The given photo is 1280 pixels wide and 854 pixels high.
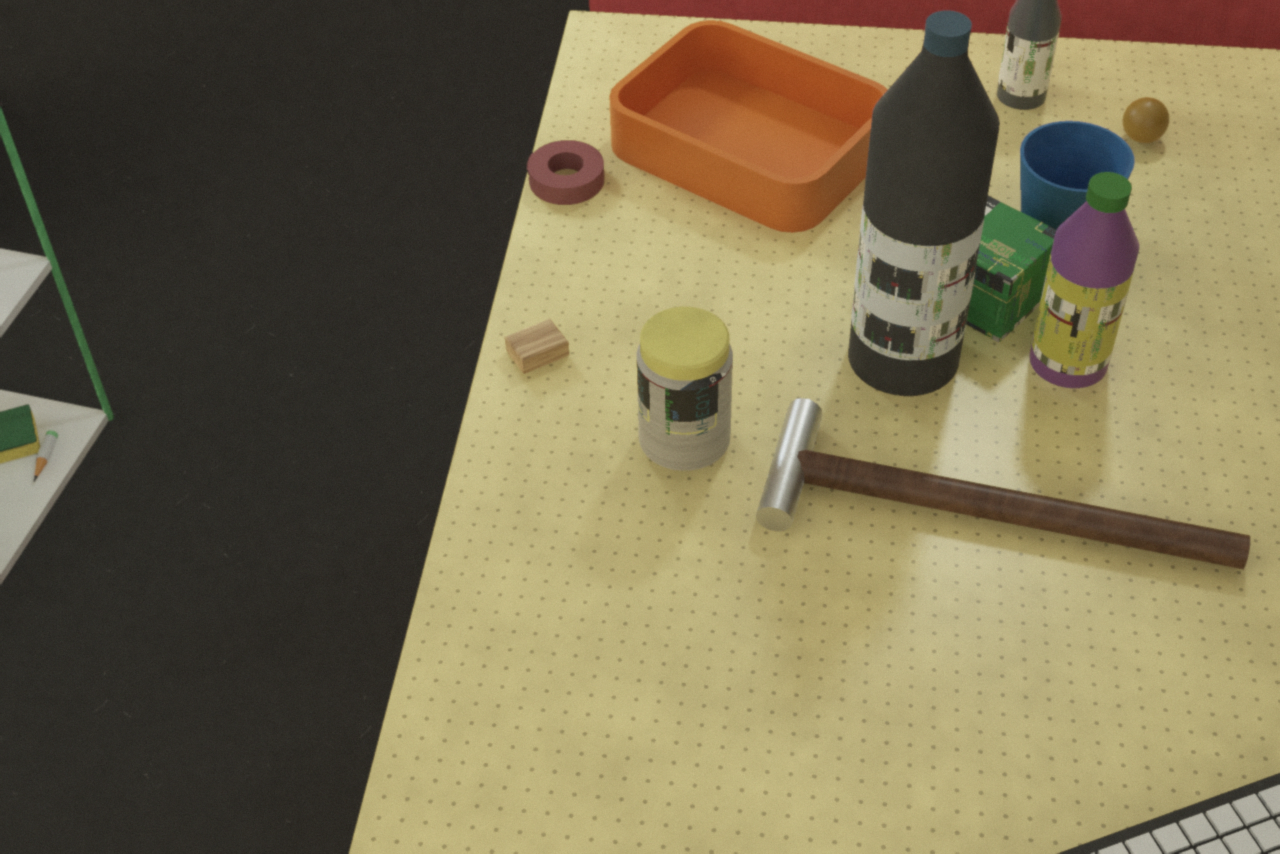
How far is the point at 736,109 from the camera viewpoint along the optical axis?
5.122ft

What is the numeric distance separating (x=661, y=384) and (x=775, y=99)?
0.472 meters

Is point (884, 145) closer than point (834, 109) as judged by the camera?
Yes

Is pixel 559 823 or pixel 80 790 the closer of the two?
pixel 559 823

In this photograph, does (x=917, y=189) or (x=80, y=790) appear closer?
(x=917, y=189)

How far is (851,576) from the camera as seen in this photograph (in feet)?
3.941

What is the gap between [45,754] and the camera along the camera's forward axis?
6.735 feet

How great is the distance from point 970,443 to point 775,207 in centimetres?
28.3

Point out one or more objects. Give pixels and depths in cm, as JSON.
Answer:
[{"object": "ball", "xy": [1146, 120], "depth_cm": 149.2}]

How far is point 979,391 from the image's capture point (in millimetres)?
1320

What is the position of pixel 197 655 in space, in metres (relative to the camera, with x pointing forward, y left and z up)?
(2.146, 0.560, -0.289)

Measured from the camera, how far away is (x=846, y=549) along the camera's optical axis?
3.994 ft

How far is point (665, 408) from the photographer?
3.993 ft

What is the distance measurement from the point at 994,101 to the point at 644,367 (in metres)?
0.546

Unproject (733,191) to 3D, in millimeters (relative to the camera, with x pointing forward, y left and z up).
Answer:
(1453, -80, 202)

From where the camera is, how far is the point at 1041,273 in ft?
4.421

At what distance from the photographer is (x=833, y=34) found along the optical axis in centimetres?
164.3

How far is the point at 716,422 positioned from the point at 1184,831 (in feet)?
1.386
